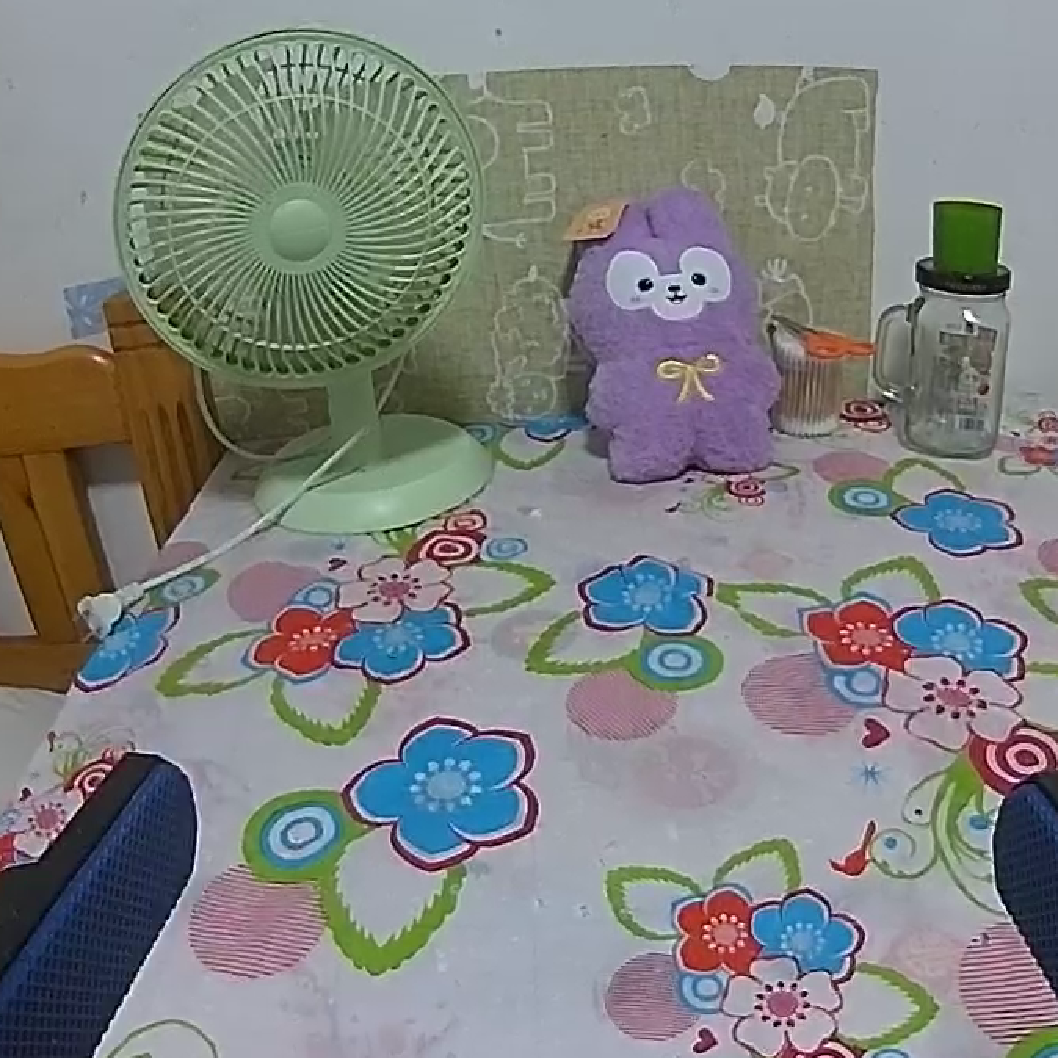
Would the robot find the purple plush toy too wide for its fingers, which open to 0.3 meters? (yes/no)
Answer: no
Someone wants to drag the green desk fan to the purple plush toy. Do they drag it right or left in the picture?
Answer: right
